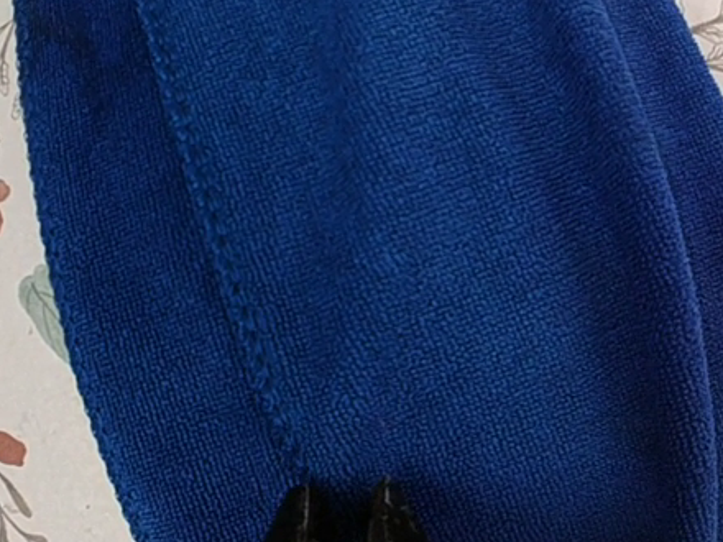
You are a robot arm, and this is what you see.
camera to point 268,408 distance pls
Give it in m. 0.10
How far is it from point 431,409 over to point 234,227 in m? 0.05
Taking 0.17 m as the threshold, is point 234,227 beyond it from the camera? No
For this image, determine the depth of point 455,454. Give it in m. 0.10
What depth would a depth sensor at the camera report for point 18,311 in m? 0.10
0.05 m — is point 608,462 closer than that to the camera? No
